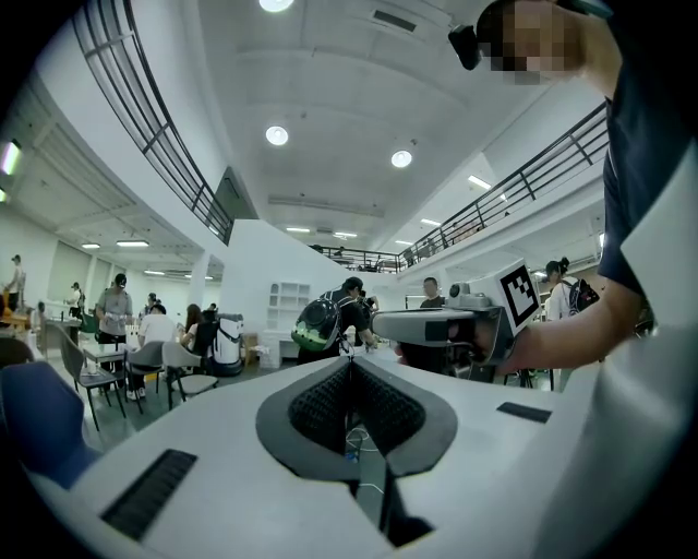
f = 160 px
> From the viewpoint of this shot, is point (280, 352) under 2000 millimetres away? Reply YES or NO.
NO
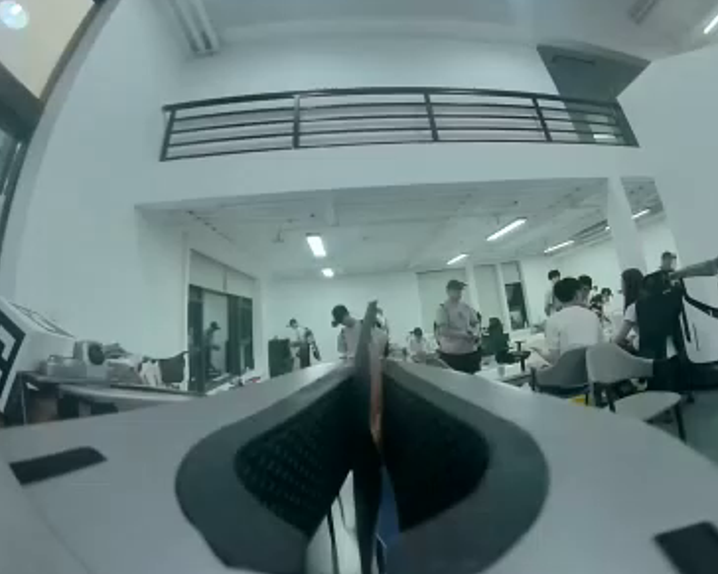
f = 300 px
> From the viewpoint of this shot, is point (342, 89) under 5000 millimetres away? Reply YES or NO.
YES
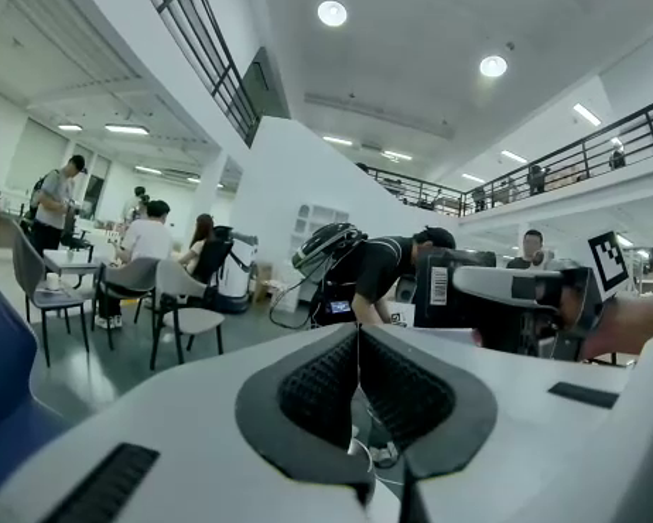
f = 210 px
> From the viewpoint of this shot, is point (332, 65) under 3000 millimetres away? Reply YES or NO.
NO
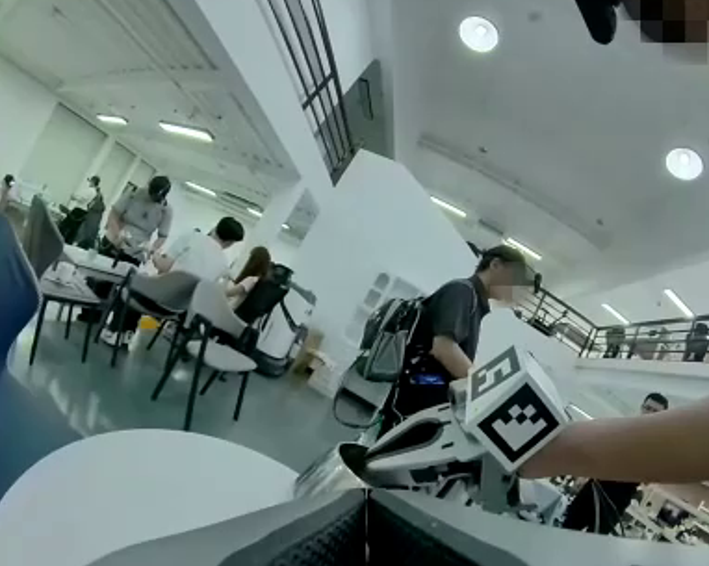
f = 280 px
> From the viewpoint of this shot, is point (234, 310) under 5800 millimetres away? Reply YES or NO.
YES
